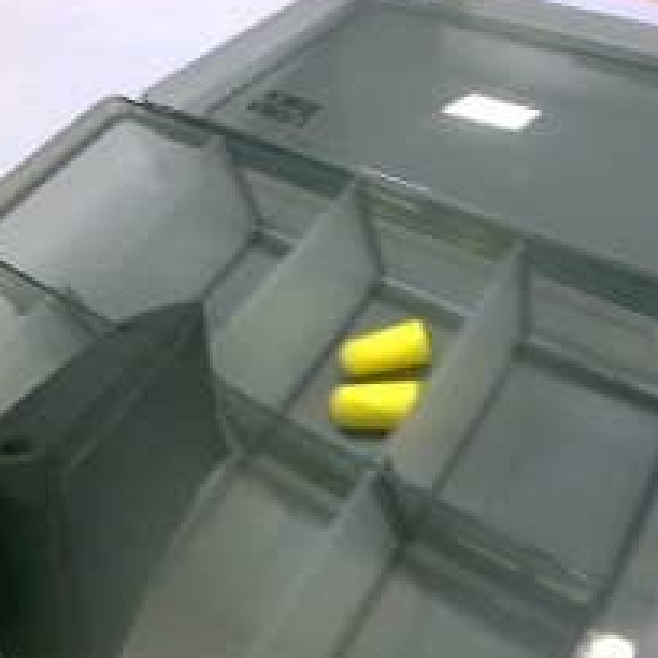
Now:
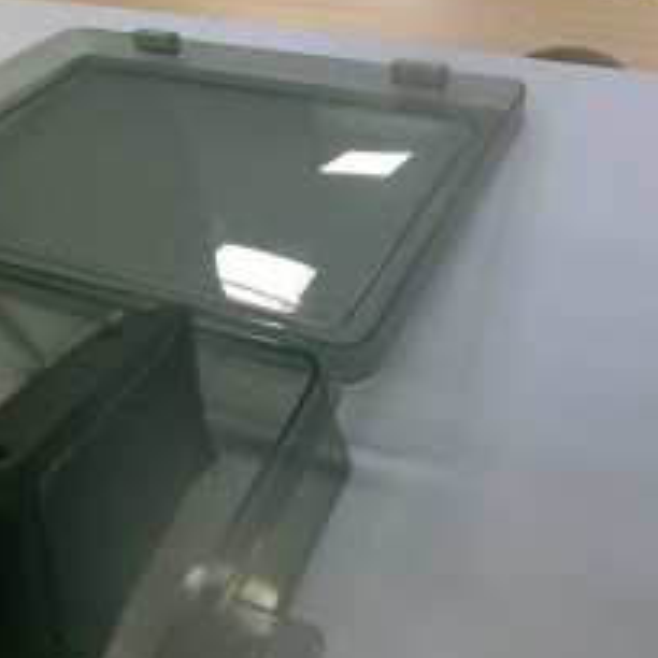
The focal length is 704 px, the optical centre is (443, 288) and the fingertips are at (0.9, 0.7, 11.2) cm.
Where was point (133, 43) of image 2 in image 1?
out of view
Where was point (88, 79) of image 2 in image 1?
[377, 14]
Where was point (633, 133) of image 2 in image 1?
out of view
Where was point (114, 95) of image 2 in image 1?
[402, 32]
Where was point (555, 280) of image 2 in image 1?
out of view
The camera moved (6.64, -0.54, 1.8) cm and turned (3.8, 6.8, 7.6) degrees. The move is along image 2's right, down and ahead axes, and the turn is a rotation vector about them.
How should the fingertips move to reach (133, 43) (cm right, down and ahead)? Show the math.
In image 1: out of view, so can't triangulate
Depth by eye ≈ 28.8 cm
Right of the camera = (x - centre x) · depth / focal length = (133 - 443) · 28.8 / 704 = -12.7 cm
Down from the camera = (y - centre y) · depth / focal length = (43 - 288) · 28.8 / 704 = -10.0 cm
From the fingertips = (right, down, depth) - fingertips = (-12.7, -10.0, 28.8) - (0.9, 0.7, 11.2) = (-13.6, -10.7, 17.6) cm
Would the fingertips close on that exact spot? no
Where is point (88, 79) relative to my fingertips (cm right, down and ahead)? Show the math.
In image 1: (377, 14)
Lens distortion: small
Corrected for the turn = (377, 14) rotated by (-3.8, -6.8, -7.6) degrees = (261, 78)
Disparity in x = 261 - 88 = 173 px
Pixels from centre = 261 - 443 = -182 px
Depth = (focal length · move right - pixels from centre · move ahead) / disparity = (704 · 6.64 - (-182) · 1.8) / 173 = (4674.56 - (-327.6)) / 173 = 5002.16 / 173 = 28.9 cm
Right of the camera ≈ -14.7 cm
Down from the camera ≈ -8.7 cm
From the fingertips = (right, down, depth) - fingertips = (-14.7, -8.7, 28.9) - (0.9, 0.7, 11.2) = (-15.6, -9.4, 17.7) cm
Would the fingertips close on that exact spot? no
